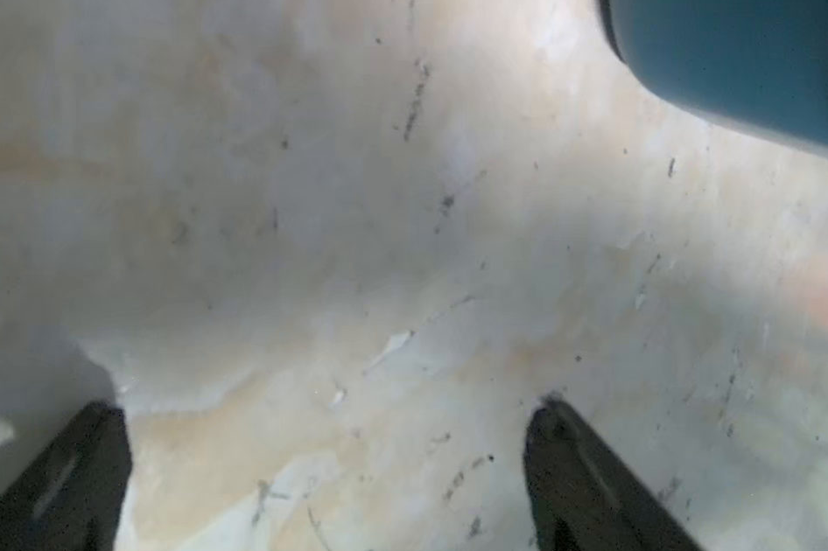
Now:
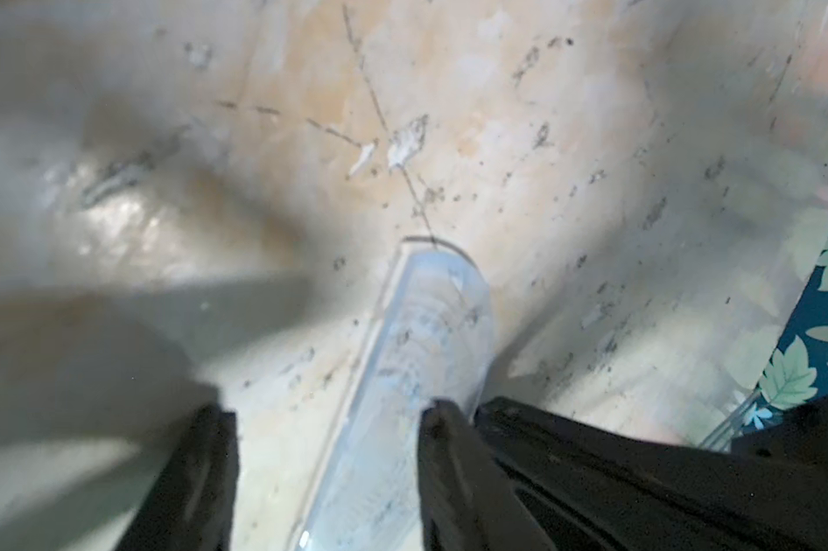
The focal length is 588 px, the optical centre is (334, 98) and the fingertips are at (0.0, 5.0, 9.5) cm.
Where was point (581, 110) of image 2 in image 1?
[510, 498]
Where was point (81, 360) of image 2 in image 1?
out of view
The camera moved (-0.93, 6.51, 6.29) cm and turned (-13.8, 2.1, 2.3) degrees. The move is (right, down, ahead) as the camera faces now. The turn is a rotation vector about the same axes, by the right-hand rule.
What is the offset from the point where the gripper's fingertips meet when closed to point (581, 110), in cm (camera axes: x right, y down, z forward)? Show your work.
Same point in image 1: (510, 498)
Lens distortion: small, but non-square pixels can throw off triangulation
Depth by eye ≈ 14.4 cm
Right of the camera = (x - centre x) * depth / focal length = (581 - 334) * 14.4 / 588 = 6.0 cm
Down from the camera = (y - centre y) * depth / focal length = (110 - 98) * 14.4 / 588 = 0.3 cm
From the fingertips = (right, down, depth) - fingertips = (6.0, 0.3, 14.4) - (0.0, 5.0, 9.5) = (6.0, -4.7, 4.9) cm
Is that point where the fingertips would close? no
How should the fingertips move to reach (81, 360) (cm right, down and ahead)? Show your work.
Same point in image 1: out of view, so can't triangulate
Depth by eye ≈ 7.7 cm
Right of the camera ≈ -3.3 cm
Down from the camera ≈ 3.2 cm
From the fingertips = (right, down, depth) - fingertips = (-3.3, 3.2, 7.7) - (0.0, 5.0, 9.5) = (-3.3, -1.8, -1.8) cm
Is that point where the fingertips would close? no
